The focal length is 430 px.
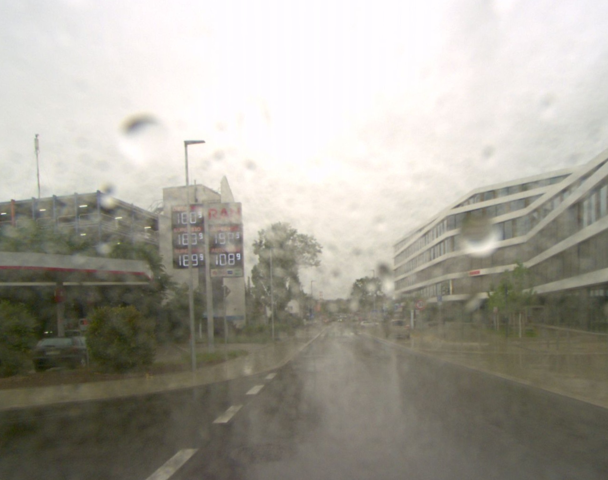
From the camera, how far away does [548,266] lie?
5484 centimetres

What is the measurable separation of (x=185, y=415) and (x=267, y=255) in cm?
6284

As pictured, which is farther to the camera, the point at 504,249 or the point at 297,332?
the point at 504,249

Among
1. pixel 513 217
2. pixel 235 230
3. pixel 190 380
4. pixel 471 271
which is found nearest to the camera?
pixel 190 380

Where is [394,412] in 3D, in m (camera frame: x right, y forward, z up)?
(1.69, 7.48, -3.19)

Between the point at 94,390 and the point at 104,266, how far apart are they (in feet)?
45.3

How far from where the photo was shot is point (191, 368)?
15.9 meters

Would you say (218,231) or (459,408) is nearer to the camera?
(459,408)

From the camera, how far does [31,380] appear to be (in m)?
13.6

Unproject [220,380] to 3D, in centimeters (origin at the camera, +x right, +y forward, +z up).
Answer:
(-272, 1345, -452)

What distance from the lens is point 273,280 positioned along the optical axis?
60.4 metres

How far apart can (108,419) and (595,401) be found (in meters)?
13.5

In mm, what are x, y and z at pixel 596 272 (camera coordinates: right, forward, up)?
(25387, 36409, -2785)

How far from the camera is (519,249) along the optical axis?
69.0m

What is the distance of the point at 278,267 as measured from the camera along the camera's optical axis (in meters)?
61.0

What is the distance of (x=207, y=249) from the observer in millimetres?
21414

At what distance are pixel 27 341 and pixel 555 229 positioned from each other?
55344mm

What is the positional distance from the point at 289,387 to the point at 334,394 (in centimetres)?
203

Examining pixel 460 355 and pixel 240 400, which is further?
pixel 460 355

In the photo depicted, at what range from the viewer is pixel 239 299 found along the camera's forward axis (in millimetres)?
62274

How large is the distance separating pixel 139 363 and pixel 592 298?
43320 mm

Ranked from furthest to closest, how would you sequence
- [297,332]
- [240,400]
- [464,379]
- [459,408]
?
[297,332], [464,379], [240,400], [459,408]

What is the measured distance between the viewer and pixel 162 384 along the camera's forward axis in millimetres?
12632
